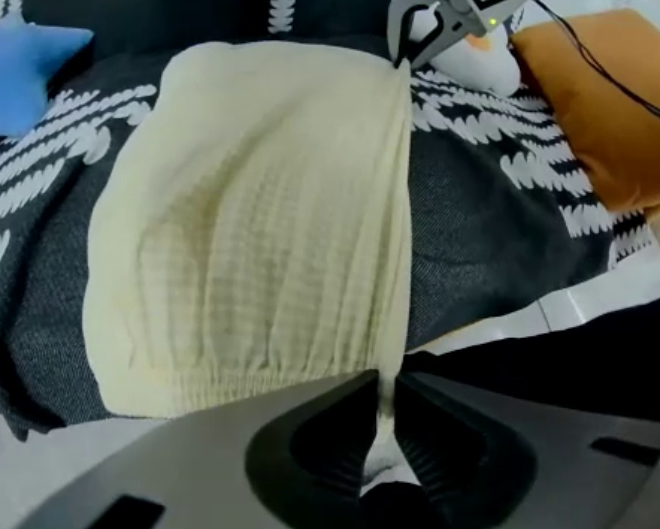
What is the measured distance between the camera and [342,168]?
156mm

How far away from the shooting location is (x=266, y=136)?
162mm

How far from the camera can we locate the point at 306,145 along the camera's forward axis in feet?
0.53

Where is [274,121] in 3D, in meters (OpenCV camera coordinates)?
(-0.049, -0.113, 0.167)

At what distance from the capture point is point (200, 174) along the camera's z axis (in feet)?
0.51

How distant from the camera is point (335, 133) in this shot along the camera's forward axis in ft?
0.54

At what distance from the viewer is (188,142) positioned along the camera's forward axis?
0.539 ft

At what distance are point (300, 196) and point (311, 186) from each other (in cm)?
1.0

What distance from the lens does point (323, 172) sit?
0.508 feet

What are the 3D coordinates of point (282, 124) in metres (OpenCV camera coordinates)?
(-0.041, -0.110, 0.166)

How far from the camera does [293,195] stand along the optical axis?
0.15 meters

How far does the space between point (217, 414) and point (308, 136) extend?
0.18m

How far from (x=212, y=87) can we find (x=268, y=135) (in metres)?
0.10

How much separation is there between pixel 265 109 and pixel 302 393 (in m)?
0.21

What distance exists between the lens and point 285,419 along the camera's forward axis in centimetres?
5.9

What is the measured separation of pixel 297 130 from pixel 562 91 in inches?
20.78

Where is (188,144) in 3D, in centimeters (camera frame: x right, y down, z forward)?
(-11.7, -9.4, 16.4)

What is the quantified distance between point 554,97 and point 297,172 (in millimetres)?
538
